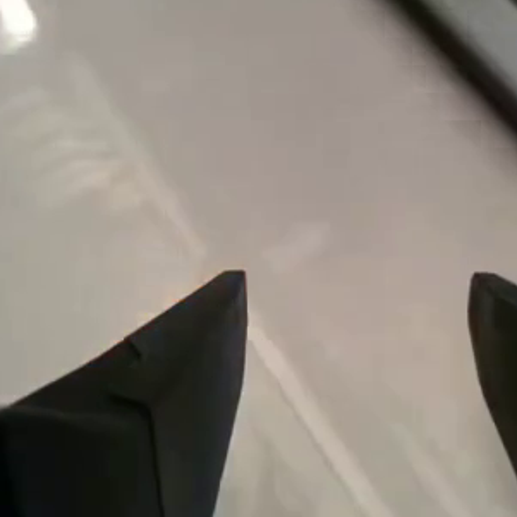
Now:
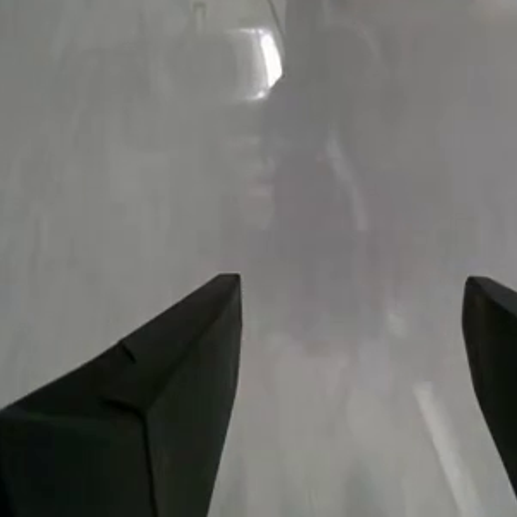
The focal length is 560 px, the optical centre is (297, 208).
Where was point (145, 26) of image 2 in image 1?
out of view
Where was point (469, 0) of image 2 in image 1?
out of view
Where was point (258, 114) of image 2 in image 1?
out of view
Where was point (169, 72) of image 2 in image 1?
out of view
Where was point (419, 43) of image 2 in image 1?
out of view
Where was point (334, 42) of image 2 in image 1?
out of view
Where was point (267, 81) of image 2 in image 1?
out of view
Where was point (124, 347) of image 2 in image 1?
on the gripper
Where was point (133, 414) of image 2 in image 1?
on the gripper
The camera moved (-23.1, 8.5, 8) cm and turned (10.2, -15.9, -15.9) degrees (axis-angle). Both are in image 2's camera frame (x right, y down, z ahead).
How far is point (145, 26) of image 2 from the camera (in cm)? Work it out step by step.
Match in image 1: out of view, so can't triangulate
Depth ~ 27.9 cm
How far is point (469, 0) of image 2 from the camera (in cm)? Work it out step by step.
Match in image 1: out of view, so can't triangulate
Depth ~ 31.1 cm
